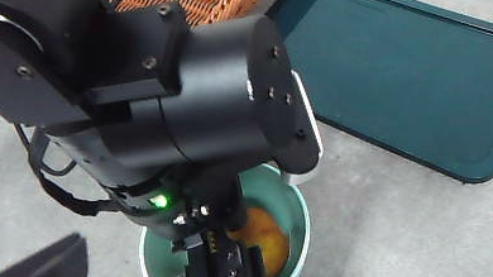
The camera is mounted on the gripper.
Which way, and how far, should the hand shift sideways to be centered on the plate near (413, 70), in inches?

Right: 4.2 inches

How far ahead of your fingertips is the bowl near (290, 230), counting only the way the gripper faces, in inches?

About 9.9 inches

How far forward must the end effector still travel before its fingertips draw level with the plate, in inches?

About 15.5 inches

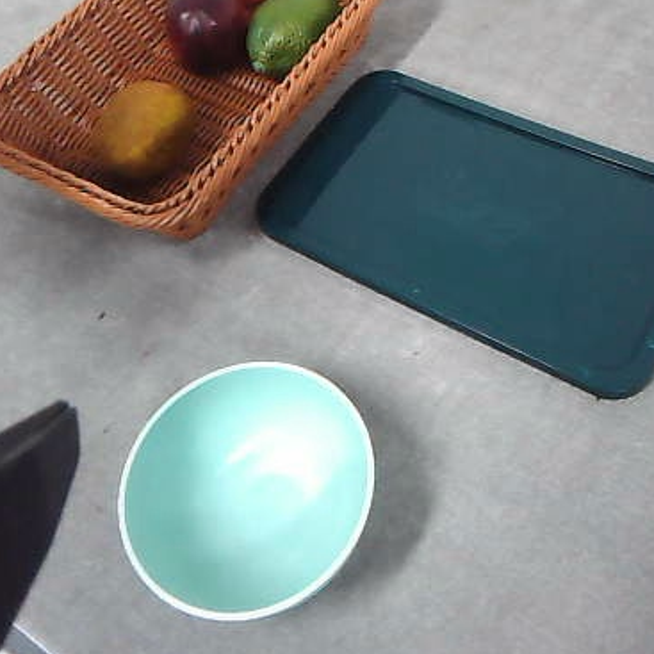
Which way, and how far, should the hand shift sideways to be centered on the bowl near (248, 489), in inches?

Left: 2.7 inches

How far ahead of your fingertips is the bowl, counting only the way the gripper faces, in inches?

About 9.7 inches

